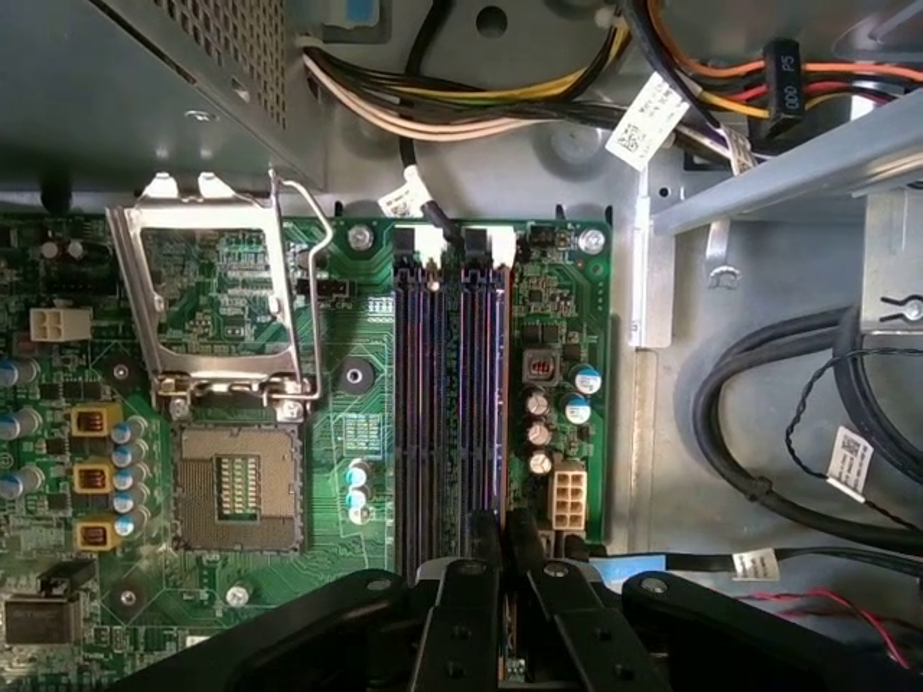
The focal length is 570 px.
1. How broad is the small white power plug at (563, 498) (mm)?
11 mm or so.
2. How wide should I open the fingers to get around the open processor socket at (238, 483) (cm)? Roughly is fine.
4 cm, roughly.
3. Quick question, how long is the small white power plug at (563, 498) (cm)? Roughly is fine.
I make the small white power plug at (563, 498) about 2 cm.
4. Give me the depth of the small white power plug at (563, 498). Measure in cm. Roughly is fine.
17 cm.
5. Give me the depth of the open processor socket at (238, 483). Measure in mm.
I'd estimate 183 mm.
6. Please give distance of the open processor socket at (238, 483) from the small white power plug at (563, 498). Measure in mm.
Roughly 104 mm.
